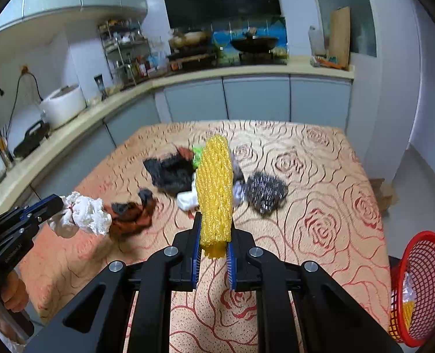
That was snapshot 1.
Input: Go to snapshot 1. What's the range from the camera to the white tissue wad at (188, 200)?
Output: 24.9 centimeters
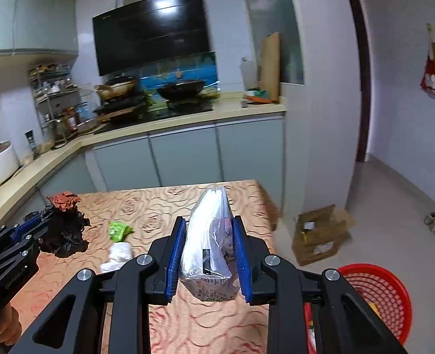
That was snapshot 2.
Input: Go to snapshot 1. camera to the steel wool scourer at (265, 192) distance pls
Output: 22.1 centimeters
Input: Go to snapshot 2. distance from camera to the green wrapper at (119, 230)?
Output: 39.2 centimeters
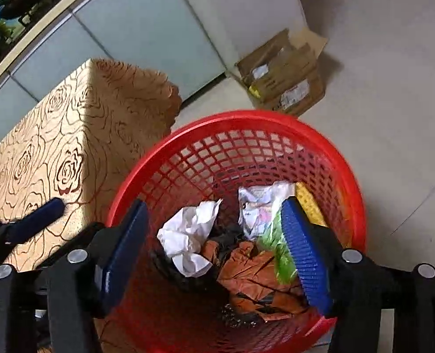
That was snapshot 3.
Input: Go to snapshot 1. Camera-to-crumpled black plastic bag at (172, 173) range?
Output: 27.1 centimeters
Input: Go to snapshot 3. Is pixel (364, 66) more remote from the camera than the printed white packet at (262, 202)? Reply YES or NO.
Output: YES
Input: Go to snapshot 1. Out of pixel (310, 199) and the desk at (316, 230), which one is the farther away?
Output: Pixel (310, 199)
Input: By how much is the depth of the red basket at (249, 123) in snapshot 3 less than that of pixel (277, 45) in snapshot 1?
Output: 82.5 centimeters
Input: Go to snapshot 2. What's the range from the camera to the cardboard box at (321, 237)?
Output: 88.2 centimeters
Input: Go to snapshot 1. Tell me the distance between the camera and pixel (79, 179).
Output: 52.9 centimeters
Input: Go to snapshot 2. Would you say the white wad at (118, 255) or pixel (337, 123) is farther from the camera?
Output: Pixel (337, 123)
